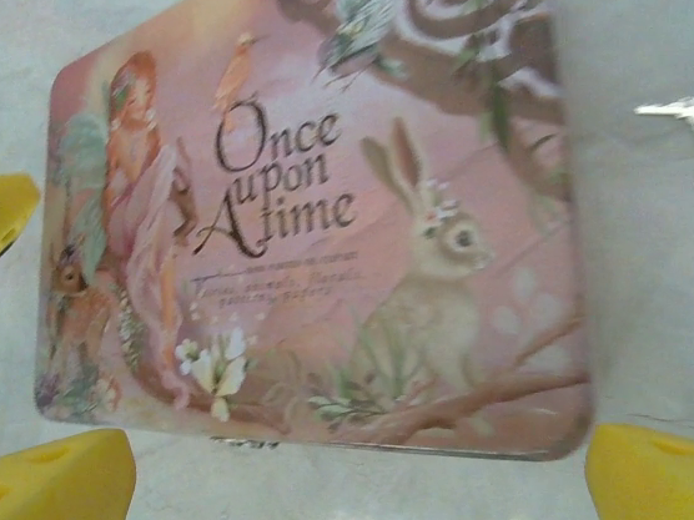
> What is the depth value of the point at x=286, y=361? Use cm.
16.2
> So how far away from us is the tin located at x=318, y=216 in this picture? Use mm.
161
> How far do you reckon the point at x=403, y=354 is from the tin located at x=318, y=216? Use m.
0.053
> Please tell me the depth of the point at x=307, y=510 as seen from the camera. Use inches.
9.9
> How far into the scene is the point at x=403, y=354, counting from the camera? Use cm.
14.1
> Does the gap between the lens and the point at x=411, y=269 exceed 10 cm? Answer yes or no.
Yes
